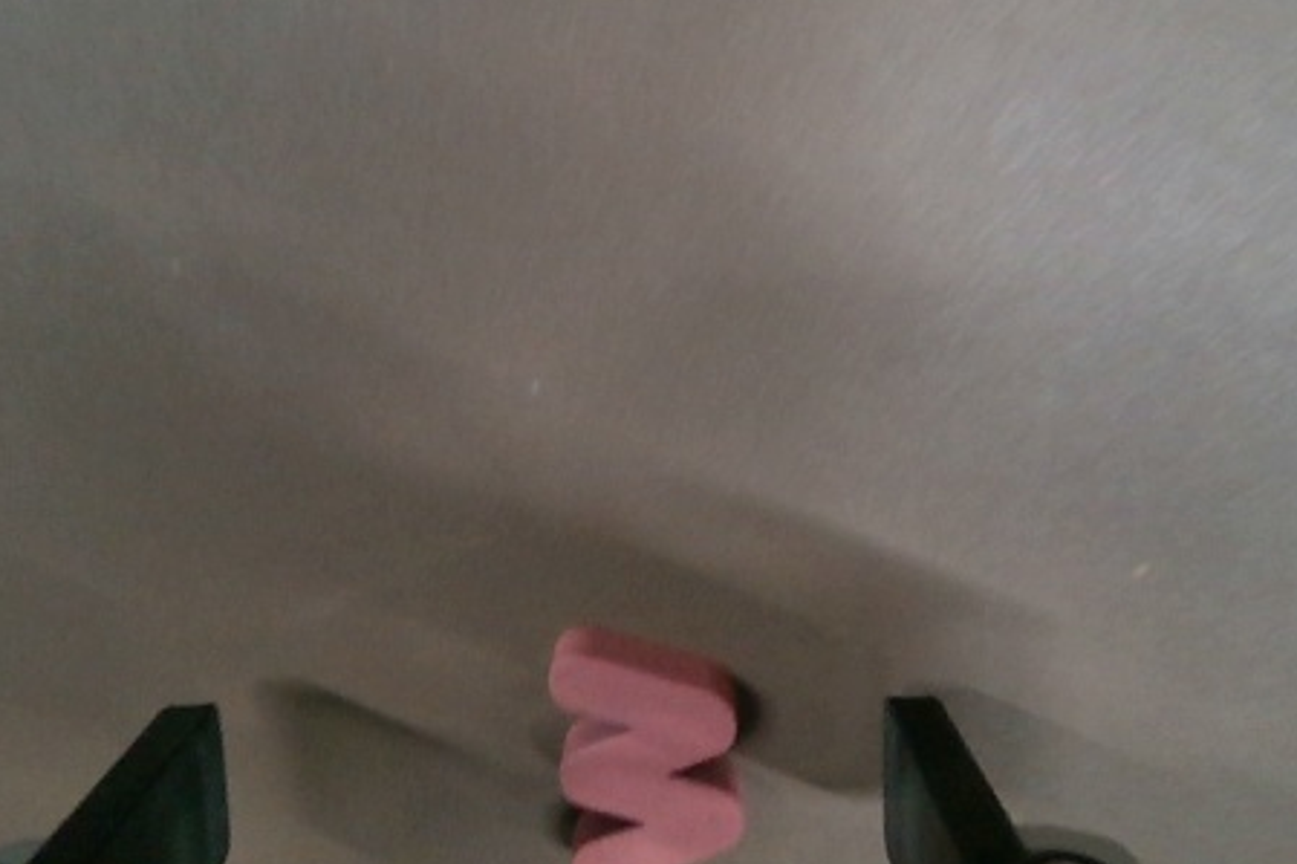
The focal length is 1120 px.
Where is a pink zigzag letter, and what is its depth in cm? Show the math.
Location: (645, 767)
Opposite edges: (562, 765), (731, 744)
Apparent span = sqrt((731 - 562)^2 + (765 - 744)^2) = 170 px
Physical span ≈ 2.2 cm
Depth = focal length * physical span / apparent span = 1120 * 2.2 / 170 = 14.5 cm
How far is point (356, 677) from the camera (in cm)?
15.4
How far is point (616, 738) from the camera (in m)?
0.15
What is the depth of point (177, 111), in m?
0.14
